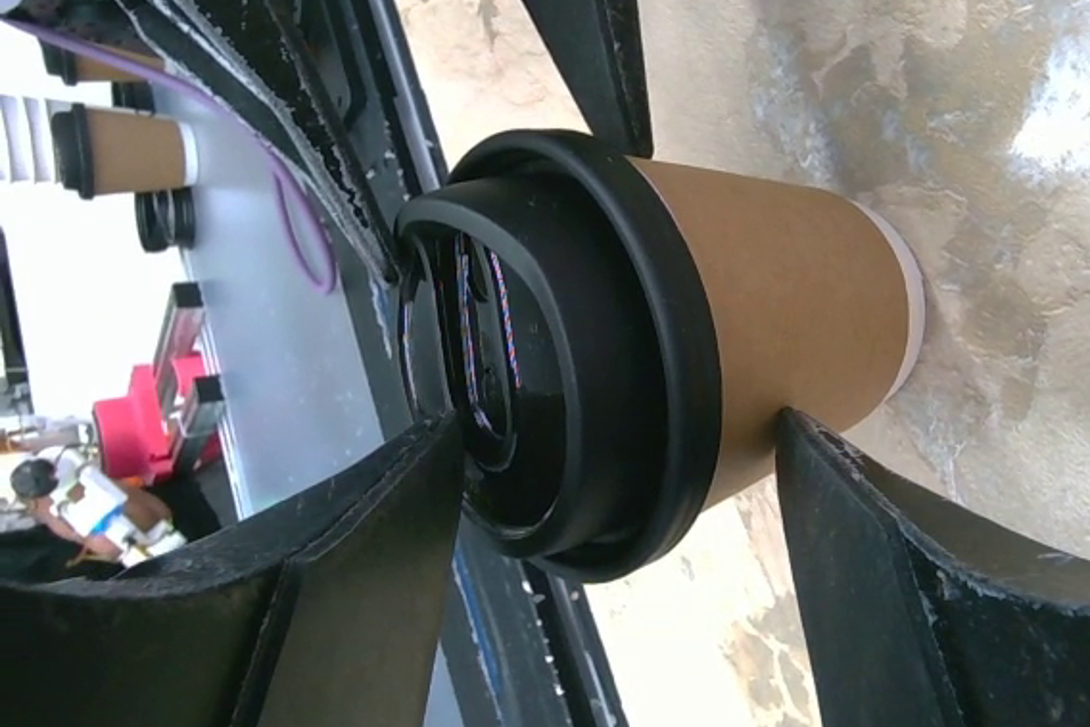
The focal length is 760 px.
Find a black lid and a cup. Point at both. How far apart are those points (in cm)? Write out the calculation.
Black lid: pixel (70, 127), depth ≈ 69.2 cm
Cup: pixel (680, 304), depth ≈ 11.7 cm
Difference in the image plane ≈ 56.0 cm
Depth difference = 69.2 − 11.7 = 57.5 cm
Total distance = √(difference in the image plane² + depth difference²) = √(56.0² + 57.5²) = 80.3 cm
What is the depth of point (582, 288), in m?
0.12
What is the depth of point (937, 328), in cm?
18.4
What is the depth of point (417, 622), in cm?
11.3
